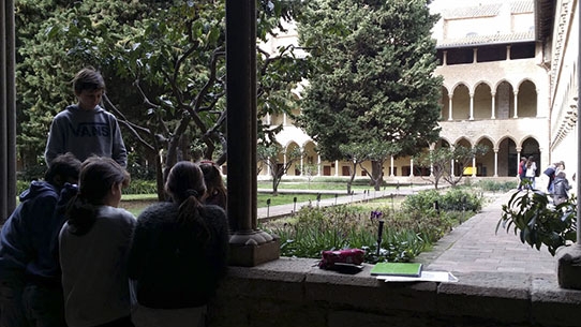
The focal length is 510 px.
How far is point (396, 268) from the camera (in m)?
2.44
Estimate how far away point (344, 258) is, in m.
2.61
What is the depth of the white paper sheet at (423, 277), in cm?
231.6
